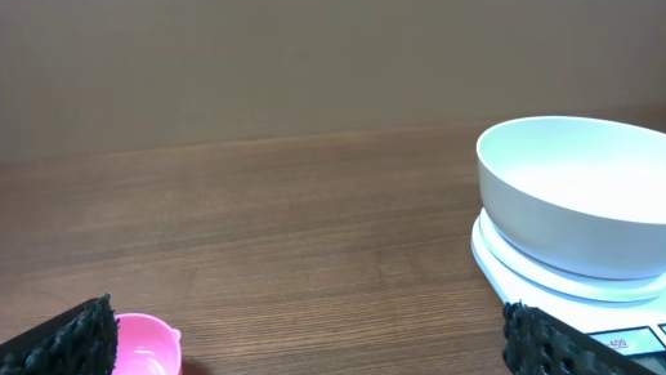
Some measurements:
Which way must the camera pan, left or right, for the white bowl at [607, 193] to arrive at the middle of the frame?
right

Which side edge, left or right, would the white scale at [658, 317] leave the frame through if it took the longest horizontal path out?
left

